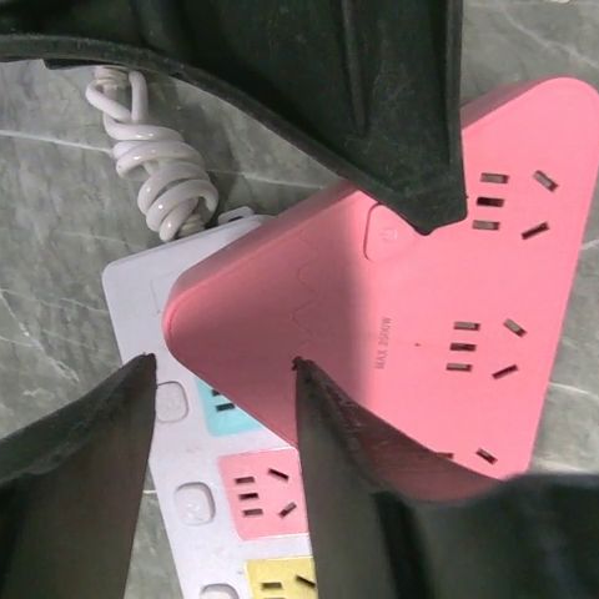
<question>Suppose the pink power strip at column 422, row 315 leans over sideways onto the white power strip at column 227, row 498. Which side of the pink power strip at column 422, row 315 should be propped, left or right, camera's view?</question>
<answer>Left</answer>
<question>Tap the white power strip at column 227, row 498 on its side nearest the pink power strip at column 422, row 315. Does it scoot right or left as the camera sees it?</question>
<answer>Left</answer>
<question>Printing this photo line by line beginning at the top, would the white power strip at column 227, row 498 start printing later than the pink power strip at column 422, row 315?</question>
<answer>Yes</answer>
